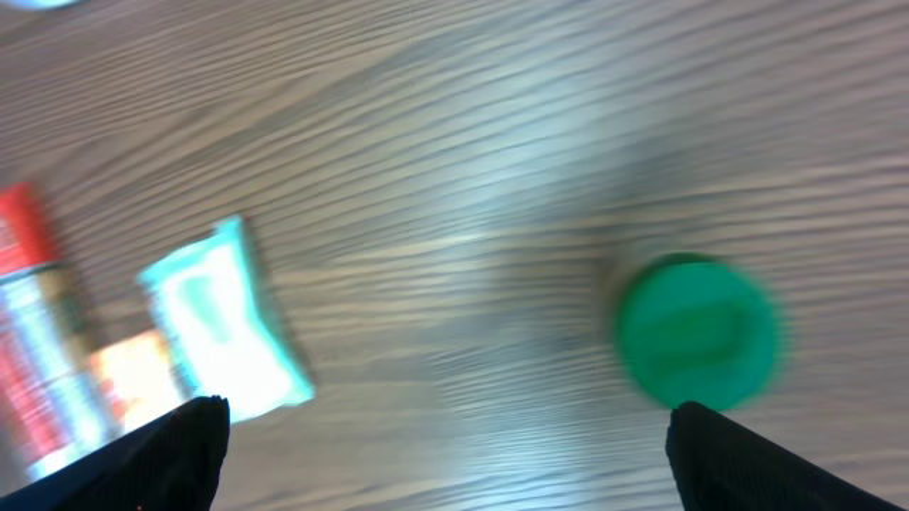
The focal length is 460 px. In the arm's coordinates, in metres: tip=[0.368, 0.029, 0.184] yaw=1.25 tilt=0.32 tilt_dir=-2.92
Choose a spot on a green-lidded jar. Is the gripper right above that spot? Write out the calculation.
Green-lidded jar: pixel (696, 325)
Spot straight below the gripper: (504, 262)
Gap right in the picture ≈ 0.083 m
Gap up in the picture ≈ -0.008 m
Picture right, in the arm's axes = (cos(yaw), sin(yaw)) = (cos(1.25), sin(1.25)) = (0.315, 0.949)
Picture up, in the arm's axes = (-sin(yaw), cos(yaw)) = (-0.949, 0.315)
Move = gap right · picture right + gap up · picture up = 0.083 · (0.315, 0.949) + (-0.008) · (-0.949, 0.315) = (0.034, 0.076) m
Target = tip + move = (0.368, 0.029) + (0.034, 0.076) = (0.402, 0.105) m
Length of the move = √(0.034² + 0.076²) = 0.083 m
Lined up (within 0.02 m)? 0.083 ≥ 0.02, so no
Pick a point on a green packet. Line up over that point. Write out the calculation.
Green packet: pixel (213, 312)
Spot straight below the gripper: (504, 262)
Gap right in the picture ≈ -0.189 m
Gap up in the picture ≈ -0.037 m
Picture right, in the arm's axes = (cos(yaw), sin(yaw)) = (cos(1.25), sin(1.25)) = (0.315, 0.949)
Picture up, in the arm's axes = (-sin(yaw), cos(yaw)) = (-0.949, 0.315)
Move = gap right · picture right + gap up · picture up = -0.189 · (0.315, 0.949) + (-0.037) · (-0.949, 0.315) = (-0.024, -0.191) m
Target = tip + move = (0.368, 0.029) + (-0.024, -0.191) = (0.344, -0.162) m
Length of the move = √((-0.024)² + (-0.191)²) = 0.193 m
Lined up to begin with (within 0.02 m)? 0.193 ≥ 0.02, so no
